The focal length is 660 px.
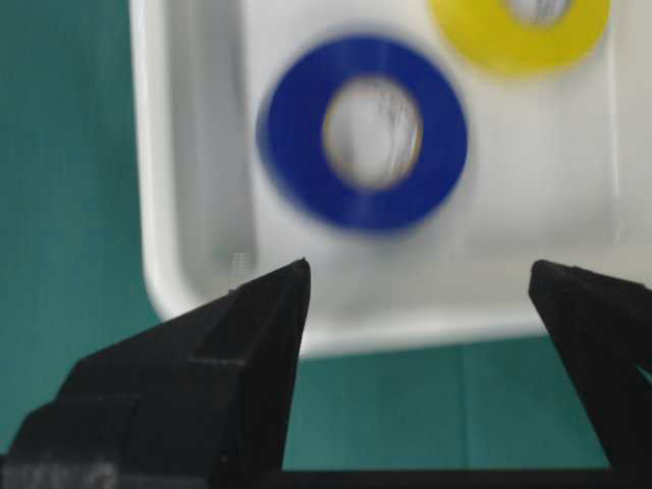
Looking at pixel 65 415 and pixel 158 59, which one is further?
pixel 158 59

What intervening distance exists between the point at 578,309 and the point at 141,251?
14.8 centimetres

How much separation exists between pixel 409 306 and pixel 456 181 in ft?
0.176

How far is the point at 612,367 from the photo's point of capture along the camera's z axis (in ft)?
0.424

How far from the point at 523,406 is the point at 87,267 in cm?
18.3

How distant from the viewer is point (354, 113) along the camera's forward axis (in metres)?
0.238

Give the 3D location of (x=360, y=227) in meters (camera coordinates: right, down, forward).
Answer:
(0.013, -0.009, 0.230)

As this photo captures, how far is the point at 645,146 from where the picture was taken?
0.287 metres

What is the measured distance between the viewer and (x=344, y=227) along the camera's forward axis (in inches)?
8.98

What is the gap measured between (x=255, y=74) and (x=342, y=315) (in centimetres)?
9.2

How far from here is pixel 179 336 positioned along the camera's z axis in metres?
0.097

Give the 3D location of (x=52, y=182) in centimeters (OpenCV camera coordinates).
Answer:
(-8.9, -2.3, 21.8)

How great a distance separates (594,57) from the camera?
285 mm

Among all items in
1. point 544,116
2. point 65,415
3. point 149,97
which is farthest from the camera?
point 544,116

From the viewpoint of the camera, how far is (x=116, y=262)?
22.5 centimetres

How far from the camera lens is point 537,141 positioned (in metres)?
0.276

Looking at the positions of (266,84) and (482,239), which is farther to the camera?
(482,239)

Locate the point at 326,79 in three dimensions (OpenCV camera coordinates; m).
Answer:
(0.002, -0.059, 0.225)

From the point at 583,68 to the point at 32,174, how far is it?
0.223m

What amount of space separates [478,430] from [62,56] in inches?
8.28

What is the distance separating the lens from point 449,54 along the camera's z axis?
262 mm

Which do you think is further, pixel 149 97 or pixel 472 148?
pixel 472 148

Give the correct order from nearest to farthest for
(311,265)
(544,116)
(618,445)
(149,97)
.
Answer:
(618,445) → (149,97) → (311,265) → (544,116)
